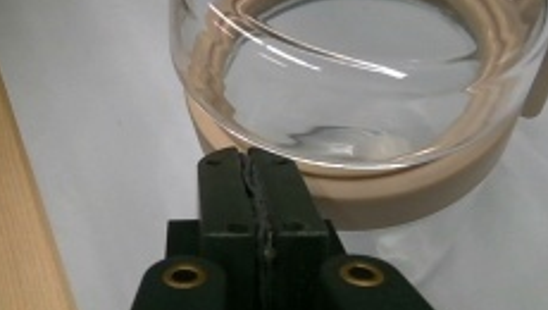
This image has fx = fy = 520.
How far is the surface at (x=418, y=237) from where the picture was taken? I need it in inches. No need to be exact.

Maybe 8 in.

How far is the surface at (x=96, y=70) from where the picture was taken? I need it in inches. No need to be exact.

Maybe 10 in.

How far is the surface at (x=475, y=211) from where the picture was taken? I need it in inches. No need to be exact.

Maybe 8 in.

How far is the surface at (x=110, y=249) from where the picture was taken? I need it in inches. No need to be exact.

Maybe 8 in.

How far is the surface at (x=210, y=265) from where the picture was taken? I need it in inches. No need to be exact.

Maybe 3 in.

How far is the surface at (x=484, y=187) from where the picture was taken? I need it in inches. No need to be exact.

Maybe 8 in.

